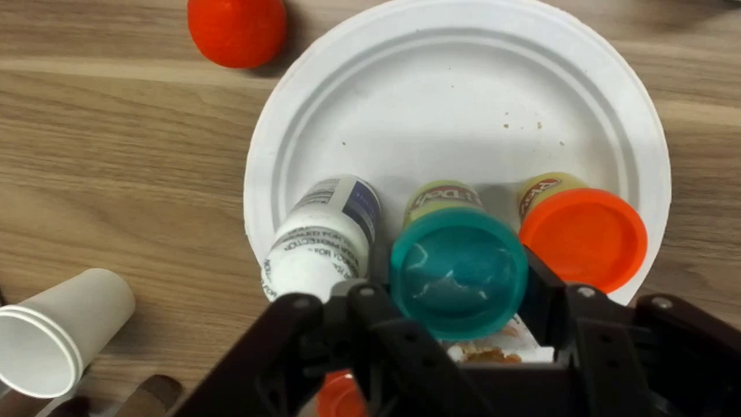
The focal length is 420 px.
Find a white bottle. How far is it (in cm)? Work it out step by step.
Pixel: (326, 231)
Edge pixels: (276, 231), (370, 252)
Span in pixels = √((370 - 276)² + (252 - 231)²) = 96 px
Physical span ≈ 4.3 cm
Depth = focal length · physical span / span in pixels = 420 · 4.3 / 96 = 18.8 cm
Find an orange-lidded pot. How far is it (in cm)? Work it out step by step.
Pixel: (584, 240)
Edge pixels: (546, 197), (633, 276)
Span in pixels = √((633 - 546)² + (276 - 197)²) = 118 px
Physical span ≈ 5.2 cm
Depth = focal length · physical span / span in pixels = 420 · 5.2 / 118 = 18.5 cm
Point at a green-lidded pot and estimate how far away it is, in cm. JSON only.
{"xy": [463, 260], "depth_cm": 15.8}
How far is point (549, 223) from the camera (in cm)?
18.4
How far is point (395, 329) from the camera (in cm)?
9.9
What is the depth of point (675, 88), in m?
0.205
